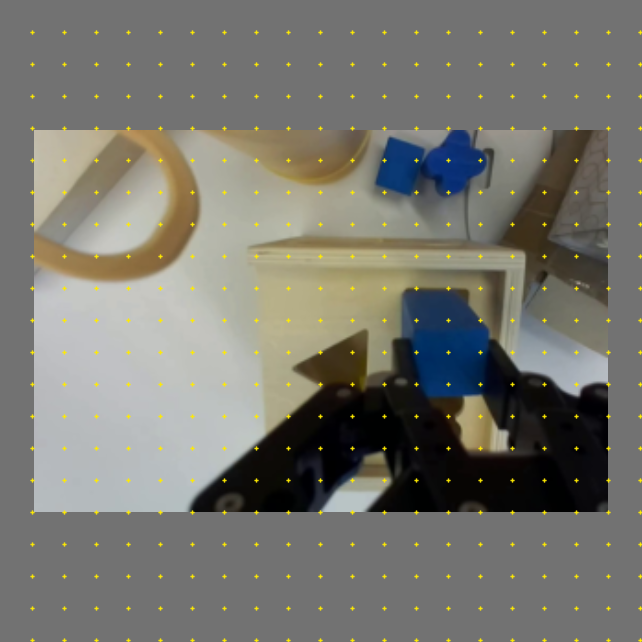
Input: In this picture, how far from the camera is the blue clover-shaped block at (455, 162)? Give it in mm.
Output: 278 mm
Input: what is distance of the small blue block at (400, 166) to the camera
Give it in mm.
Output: 298 mm
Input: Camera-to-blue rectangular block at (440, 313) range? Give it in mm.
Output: 170 mm
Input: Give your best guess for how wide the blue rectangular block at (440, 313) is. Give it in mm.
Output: 30 mm
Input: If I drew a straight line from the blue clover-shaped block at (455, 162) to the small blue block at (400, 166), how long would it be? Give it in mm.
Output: 43 mm
